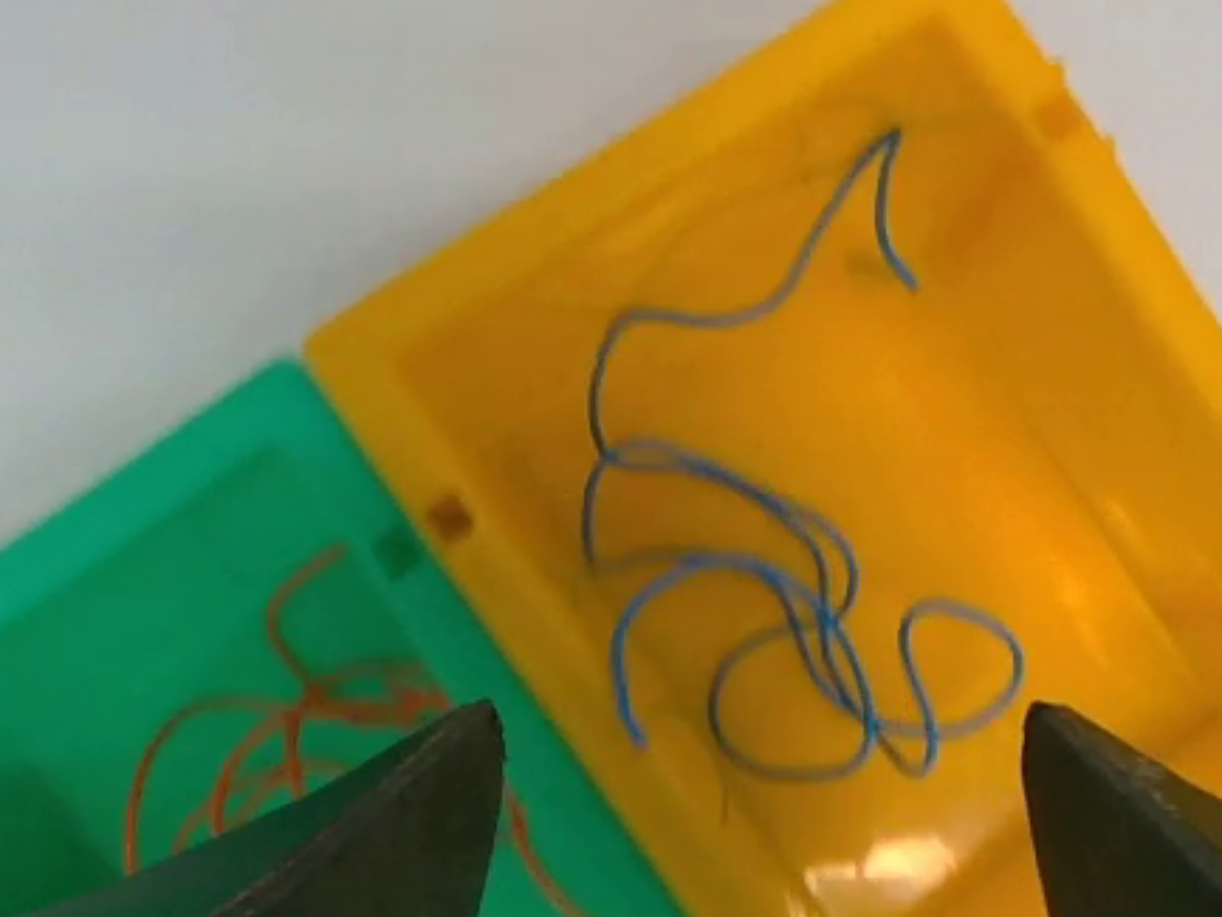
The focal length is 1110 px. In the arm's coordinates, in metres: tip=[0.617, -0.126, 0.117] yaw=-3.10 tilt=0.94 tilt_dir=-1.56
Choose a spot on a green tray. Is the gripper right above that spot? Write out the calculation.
Green tray: pixel (21, 689)
Going straight down, the gripper lands at: (747, 702)
Offset right in the picture ≈ -0.129 m
Offset up in the picture ≈ 0.004 m
Picture right, in the arm's axes = (cos(yaw), sin(yaw)) = (cos(-3.10), sin(-3.10)) = (-0.999, -0.042)
Picture up, in the arm's axes = (-sin(yaw), cos(yaw)) = (0.042, -0.999)
Move = offset right * picture right + offset up * picture up = -0.129 * (-0.999, -0.042) + 0.004 * (0.042, -0.999) = (0.129, 0.001) m
New position = tip + move = (0.617, -0.126) + (0.129, 0.001) = (0.746, -0.125) m
Distance to move = sqrt(0.129^2 + 0.001^2) = 0.129 m
Lined up (within 0.02 m)? 0.129 >= 0.02, so no
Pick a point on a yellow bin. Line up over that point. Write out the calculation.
Yellow bin: pixel (1037, 441)
Going straight down, the gripper lands at: (747, 702)
Offset right in the picture ≈ 0.061 m
Offset up in the picture ≈ 0.055 m
Picture right, in the arm's axes = (cos(yaw), sin(yaw)) = (cos(-3.10), sin(-3.10)) = (-0.999, -0.042)
Picture up, in the arm's axes = (-sin(yaw), cos(yaw)) = (0.042, -0.999)
Move = offset right * picture right + offset up * picture up = 0.061 * (-0.999, -0.042) + 0.055 * (0.042, -0.999) = (-0.059, -0.058) m
New position = tip + move = (0.617, -0.126) + (-0.059, -0.058) = (0.558, -0.184) m
Distance to move = sqrt((-0.059)^2 + (-0.058)^2) = 0.083 m
Lined up before the move (within 0.02 m)? 0.083 >= 0.02, so no
